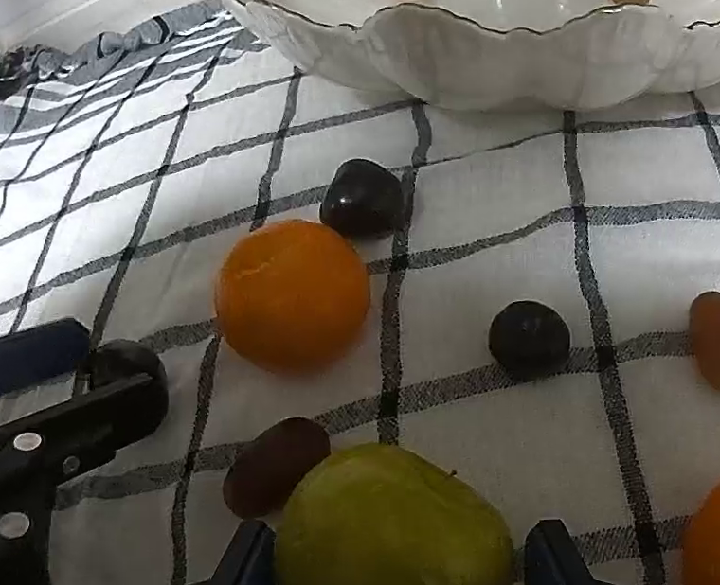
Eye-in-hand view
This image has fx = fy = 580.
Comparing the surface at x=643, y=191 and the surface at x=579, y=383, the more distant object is the surface at x=643, y=191.
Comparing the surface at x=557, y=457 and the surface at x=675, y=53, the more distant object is the surface at x=675, y=53.
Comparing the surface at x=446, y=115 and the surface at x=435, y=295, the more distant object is the surface at x=446, y=115.
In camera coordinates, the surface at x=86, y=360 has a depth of 18.0 centimetres.
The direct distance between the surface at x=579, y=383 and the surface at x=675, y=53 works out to 11.4 centimetres.
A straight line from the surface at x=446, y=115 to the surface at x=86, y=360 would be 17.1 centimetres long.
